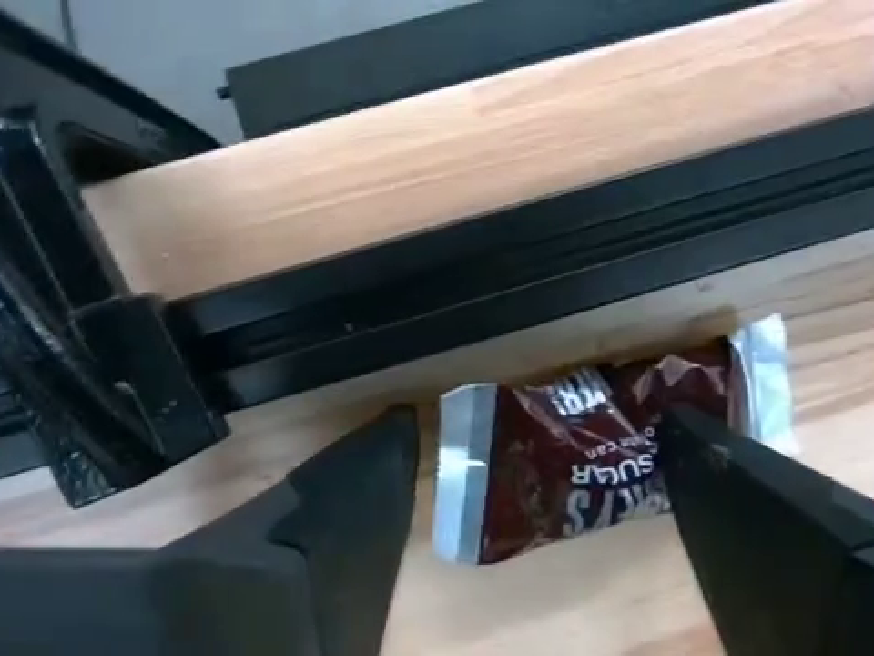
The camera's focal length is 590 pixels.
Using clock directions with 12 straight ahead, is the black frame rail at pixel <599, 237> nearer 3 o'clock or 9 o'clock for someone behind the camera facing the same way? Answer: 3 o'clock.
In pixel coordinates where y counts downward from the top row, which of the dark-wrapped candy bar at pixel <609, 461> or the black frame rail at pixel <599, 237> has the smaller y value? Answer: The black frame rail.
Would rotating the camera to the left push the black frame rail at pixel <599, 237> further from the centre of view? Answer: Yes.
